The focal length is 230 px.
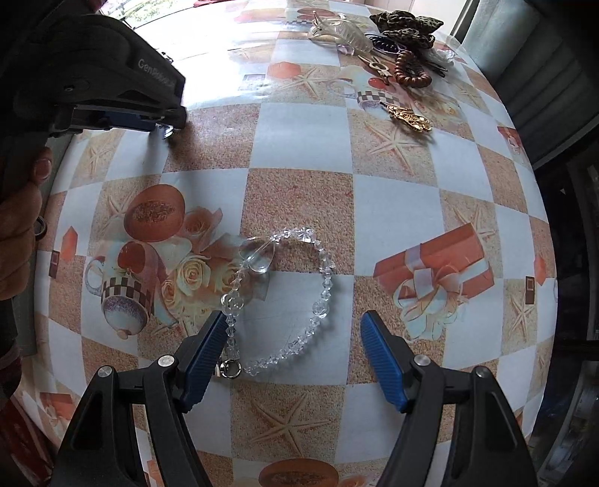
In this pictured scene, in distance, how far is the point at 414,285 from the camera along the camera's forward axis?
0.13m

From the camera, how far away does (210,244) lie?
0.426 feet

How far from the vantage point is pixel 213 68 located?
6.38 inches

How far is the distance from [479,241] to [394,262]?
0.08 m

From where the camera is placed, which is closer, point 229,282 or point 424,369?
point 424,369

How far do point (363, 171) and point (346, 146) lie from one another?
0.87 inches

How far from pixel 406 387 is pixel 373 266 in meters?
0.08

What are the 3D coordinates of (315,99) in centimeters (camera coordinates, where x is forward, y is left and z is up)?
(15.1, -1.8, 12.4)

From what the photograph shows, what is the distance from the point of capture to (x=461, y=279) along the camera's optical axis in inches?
4.97

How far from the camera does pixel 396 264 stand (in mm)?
128

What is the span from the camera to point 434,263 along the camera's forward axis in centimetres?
12.8

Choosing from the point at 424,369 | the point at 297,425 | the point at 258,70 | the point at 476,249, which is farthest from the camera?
the point at 258,70

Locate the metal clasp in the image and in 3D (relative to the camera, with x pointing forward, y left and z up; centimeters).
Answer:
[229, 368], at (11.6, 3.6, -6.4)

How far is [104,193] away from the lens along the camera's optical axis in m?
0.14

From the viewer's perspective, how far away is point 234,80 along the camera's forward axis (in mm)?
157

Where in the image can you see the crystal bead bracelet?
(284,295)

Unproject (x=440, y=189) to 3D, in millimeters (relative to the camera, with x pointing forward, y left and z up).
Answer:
(138, -107, 48)

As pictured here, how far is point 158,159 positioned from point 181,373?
5.92 inches

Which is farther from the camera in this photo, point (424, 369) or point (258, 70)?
point (258, 70)
